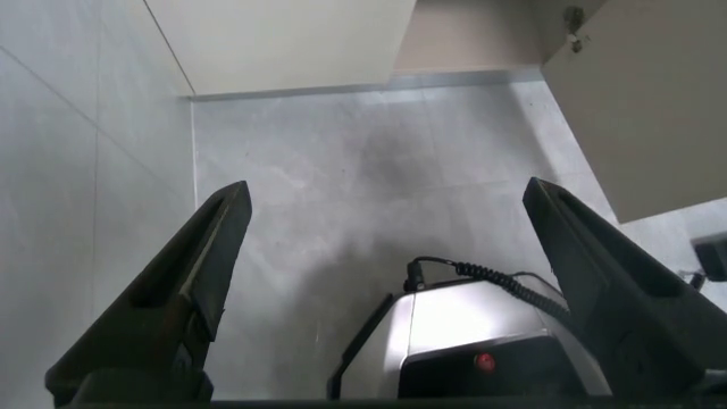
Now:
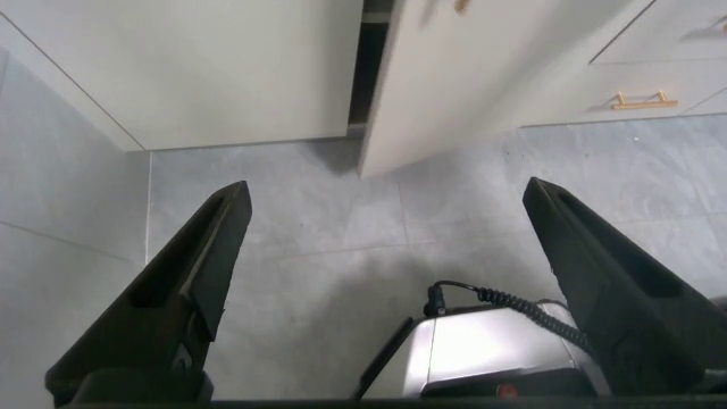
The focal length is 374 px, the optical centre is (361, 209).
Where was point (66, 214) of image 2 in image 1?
[144, 146]
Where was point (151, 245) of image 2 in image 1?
[199, 191]
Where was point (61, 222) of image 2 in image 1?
[142, 153]
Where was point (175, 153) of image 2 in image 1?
[215, 104]
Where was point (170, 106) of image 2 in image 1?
[234, 44]
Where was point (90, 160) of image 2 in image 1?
[156, 98]
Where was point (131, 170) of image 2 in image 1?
[182, 115]
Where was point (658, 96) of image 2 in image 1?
hidden
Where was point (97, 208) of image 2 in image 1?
[163, 146]
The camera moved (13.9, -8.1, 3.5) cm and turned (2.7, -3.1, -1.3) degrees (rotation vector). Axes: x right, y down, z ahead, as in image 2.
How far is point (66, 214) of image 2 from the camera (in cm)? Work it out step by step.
Match in image 1: (144, 146)
Lens distortion: small
Without the rotation = (144, 146) rotated by (-2.7, 3.1, 1.3) degrees = (173, 161)
Disparity in x = 173 − 66 = 107 px
Pixels from centre = 173 − 361 = -188 px
Depth = (focal length × move right − pixels from centre × move ahead) ÷ disparity = (374 × 13.9 − (-188) × 3.5) ÷ 107 = (5198.6 − (-658)) ÷ 107 = 5856.6 ÷ 107 = 54.7 cm
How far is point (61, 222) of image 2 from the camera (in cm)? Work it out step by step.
Match in image 1: (142, 153)
Lens distortion: small
Without the rotation = (142, 153) rotated by (-2.7, 3.1, 1.3) degrees = (171, 168)
Disparity in x = 171 − 61 = 110 px
Pixels from centre = 171 − 361 = -190 px
Depth = (focal length × move right − pixels from centre × move ahead) ÷ disparity = (374 × 13.9 − (-190) × 3.5) ÷ 110 = (5198.6 − (-665)) ÷ 110 = 5863.6 ÷ 110 = 53.3 cm
